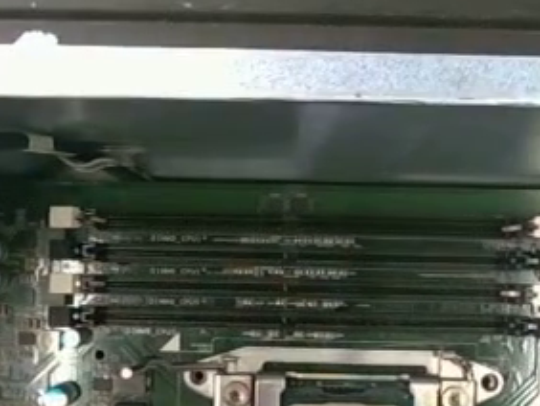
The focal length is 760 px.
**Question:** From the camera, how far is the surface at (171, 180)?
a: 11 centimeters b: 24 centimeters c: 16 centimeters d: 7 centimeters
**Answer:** b

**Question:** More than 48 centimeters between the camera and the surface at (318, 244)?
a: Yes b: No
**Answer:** b

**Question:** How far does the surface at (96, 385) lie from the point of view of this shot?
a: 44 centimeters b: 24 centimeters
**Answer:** b

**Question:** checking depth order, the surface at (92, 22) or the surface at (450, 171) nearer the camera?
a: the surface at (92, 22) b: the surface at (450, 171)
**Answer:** a

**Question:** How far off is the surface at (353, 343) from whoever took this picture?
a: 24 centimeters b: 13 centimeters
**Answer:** a

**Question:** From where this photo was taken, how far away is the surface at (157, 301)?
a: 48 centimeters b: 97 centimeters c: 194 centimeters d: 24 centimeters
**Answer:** d

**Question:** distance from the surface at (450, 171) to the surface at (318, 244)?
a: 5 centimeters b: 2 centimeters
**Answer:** a

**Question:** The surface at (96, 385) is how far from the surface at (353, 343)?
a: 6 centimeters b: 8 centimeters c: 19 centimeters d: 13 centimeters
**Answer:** b

